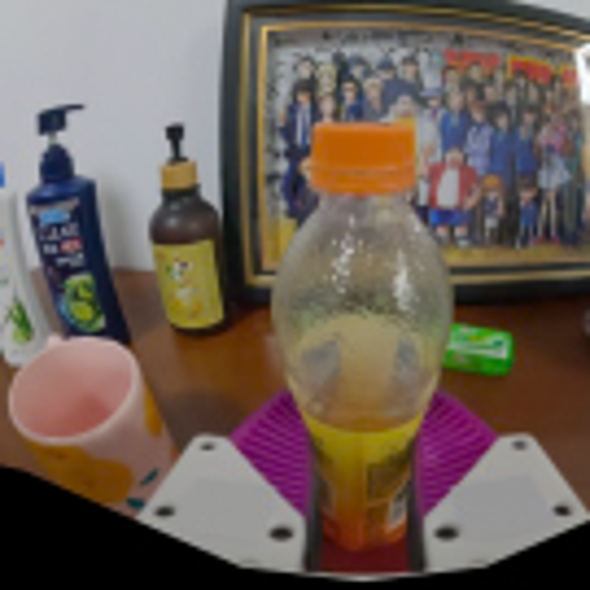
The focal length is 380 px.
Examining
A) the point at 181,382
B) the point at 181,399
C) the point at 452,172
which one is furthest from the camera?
the point at 452,172

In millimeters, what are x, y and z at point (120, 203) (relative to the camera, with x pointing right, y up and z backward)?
(-261, 121, -506)

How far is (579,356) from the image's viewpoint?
0.291m

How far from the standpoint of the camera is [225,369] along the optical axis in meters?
0.347

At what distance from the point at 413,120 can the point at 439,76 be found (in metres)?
0.059

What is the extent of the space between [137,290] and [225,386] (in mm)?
247

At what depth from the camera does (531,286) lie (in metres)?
0.382

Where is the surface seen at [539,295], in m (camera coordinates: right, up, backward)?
(0.286, -0.009, -0.386)

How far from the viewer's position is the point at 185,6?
372 millimetres

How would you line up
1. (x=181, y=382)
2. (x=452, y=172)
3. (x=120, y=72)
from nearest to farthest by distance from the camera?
(x=181, y=382) < (x=452, y=172) < (x=120, y=72)

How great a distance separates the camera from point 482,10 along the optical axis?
286 mm

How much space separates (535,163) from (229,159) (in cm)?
33.9

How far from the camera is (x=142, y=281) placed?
0.524 meters

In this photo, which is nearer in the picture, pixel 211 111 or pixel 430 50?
pixel 430 50

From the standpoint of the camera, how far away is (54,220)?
0.288 meters

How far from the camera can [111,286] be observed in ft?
1.160

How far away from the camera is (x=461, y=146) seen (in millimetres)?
356

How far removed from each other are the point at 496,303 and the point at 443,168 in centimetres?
17.1

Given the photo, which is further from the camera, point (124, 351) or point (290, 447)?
point (124, 351)

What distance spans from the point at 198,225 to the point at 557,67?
0.432 meters

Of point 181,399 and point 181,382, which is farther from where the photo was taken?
point 181,382

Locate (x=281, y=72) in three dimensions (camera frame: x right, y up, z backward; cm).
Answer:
(-2.3, 23.8, -36.4)

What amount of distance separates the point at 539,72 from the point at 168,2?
48.0cm
